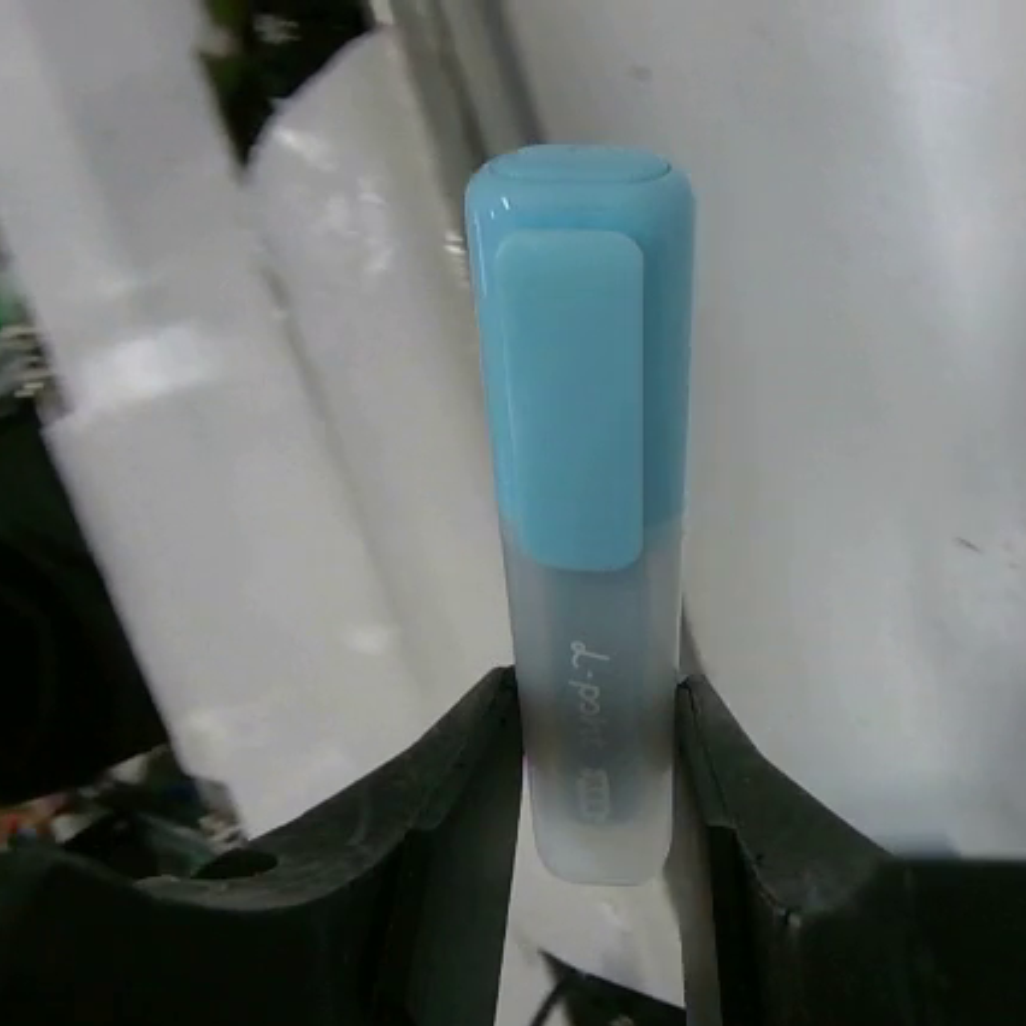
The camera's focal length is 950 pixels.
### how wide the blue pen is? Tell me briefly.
2.1 centimeters or so.

